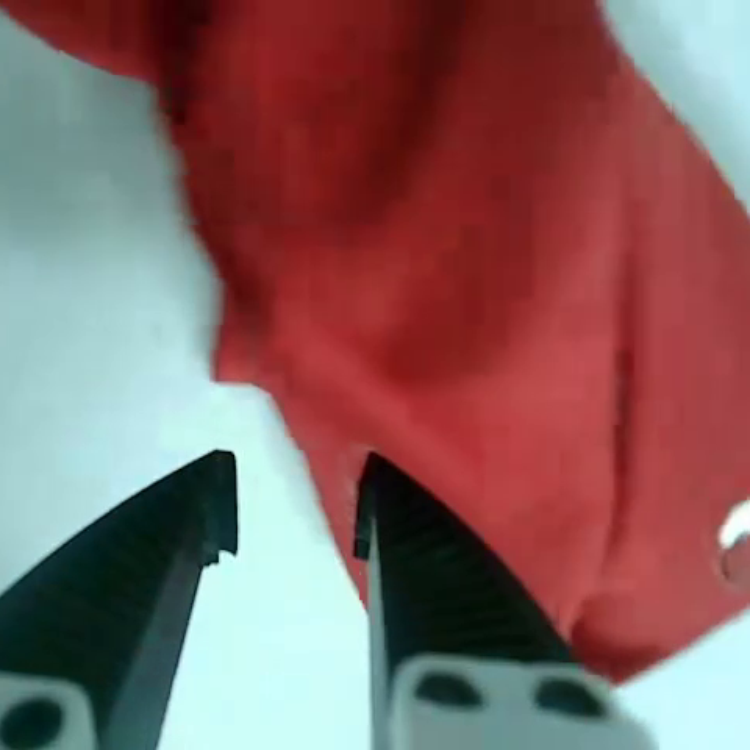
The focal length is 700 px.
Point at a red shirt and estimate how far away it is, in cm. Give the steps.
Pixel: (432, 235)
Edge pixels: (241, 382), (682, 123)
Apparent span = √((682 - 241)² + (382 - 123)²) = 511 px
Actual span ≈ 10.6 cm
Distance from the camera = focal length × actual span / apparent span = 700 × 10.6 / 511 = 14.5 cm
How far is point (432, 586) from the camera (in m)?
0.097
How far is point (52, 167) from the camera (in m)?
0.147
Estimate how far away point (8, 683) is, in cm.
7.6
